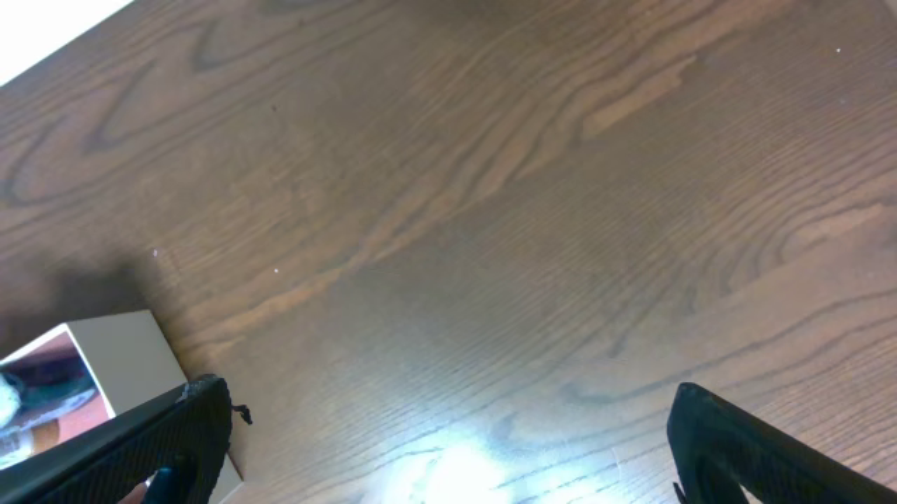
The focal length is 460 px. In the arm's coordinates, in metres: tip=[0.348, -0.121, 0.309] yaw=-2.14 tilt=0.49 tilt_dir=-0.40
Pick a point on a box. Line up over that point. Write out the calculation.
Box: at (119, 343)
Where the gripper would land: (477, 307)
Gap right in the image ~ -0.302 m
Gap up in the image ~ -0.031 m
Image right, in the arm's axes = (cos(yaw), sin(yaw)) = (cos(-2.14), sin(-2.14)) = (-0.539, -0.842)
Image up, in the arm's axes = (-sin(yaw), cos(yaw)) = (0.842, -0.539)
Move = gap right * image right + gap up * image up = -0.302 * (-0.539, -0.842) + (-0.031) * (0.842, -0.539) = (0.137, 0.271) m
Target = tip + move = (0.348, -0.121) + (0.137, 0.271) = (0.485, 0.150) m
Distance to move = sqrt(0.137**2 + 0.271**2) = 0.304 m
Lined up already (within 0.02 m)? 0.304 >= 0.02, so no
